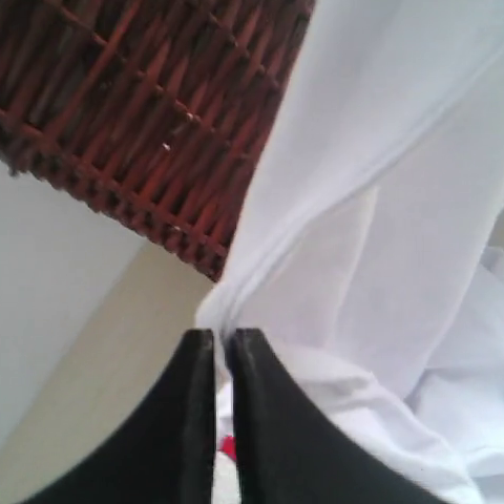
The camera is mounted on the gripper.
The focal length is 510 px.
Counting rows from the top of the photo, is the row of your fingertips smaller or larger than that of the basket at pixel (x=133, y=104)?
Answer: Larger
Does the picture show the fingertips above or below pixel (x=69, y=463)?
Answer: Above
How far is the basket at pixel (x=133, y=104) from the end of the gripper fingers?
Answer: About 0.166 meters
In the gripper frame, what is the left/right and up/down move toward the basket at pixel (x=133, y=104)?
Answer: Left 0.042 meters, up 0.040 meters
